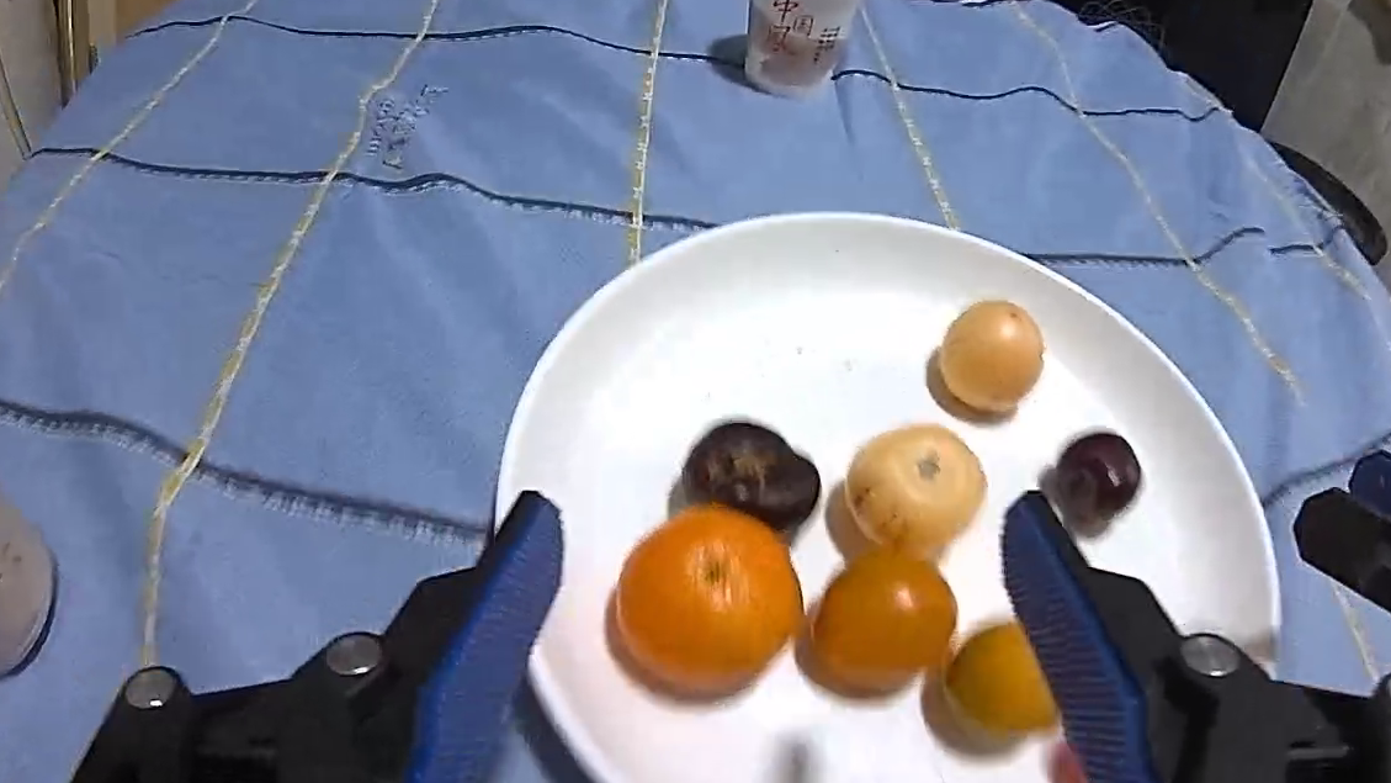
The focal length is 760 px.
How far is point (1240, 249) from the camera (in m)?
0.395
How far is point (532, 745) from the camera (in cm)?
17.4
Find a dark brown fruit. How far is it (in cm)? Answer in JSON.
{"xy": [749, 476], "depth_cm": 20.9}
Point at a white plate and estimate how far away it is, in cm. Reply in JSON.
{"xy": [668, 302], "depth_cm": 25.9}
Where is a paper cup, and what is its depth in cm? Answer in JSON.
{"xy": [806, 31], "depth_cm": 40.3}
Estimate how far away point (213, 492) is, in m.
0.194
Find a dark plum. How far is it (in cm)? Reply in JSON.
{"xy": [1098, 476], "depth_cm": 23.7}
